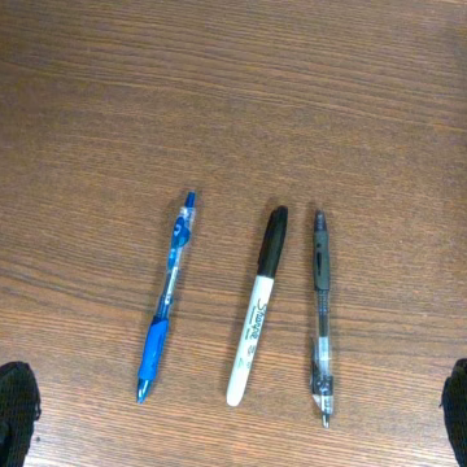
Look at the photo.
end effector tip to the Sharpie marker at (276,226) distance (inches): 8
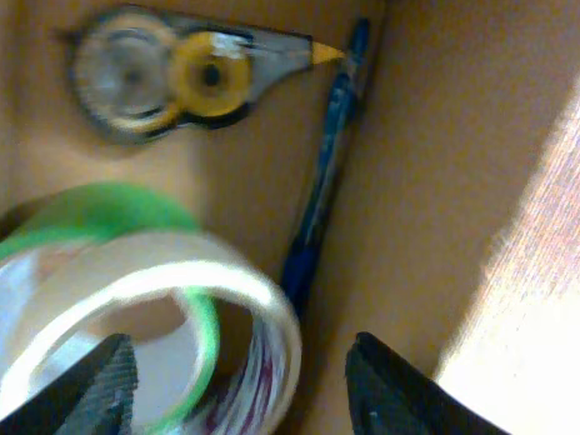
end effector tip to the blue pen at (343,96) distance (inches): 4
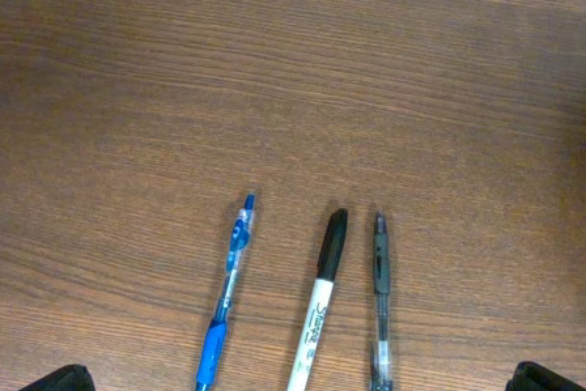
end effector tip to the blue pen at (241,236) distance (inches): 8
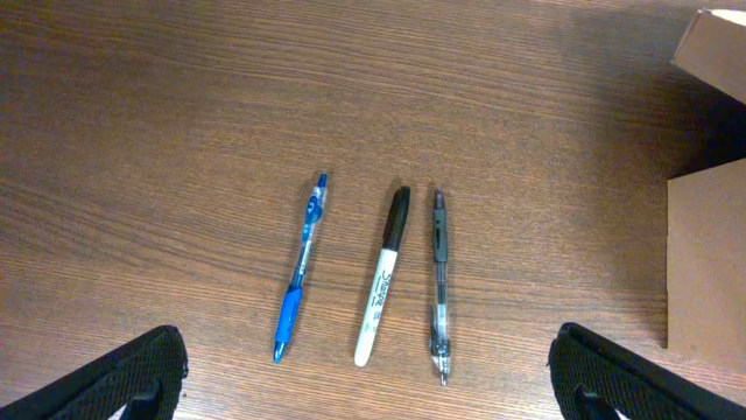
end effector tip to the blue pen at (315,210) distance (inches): 8
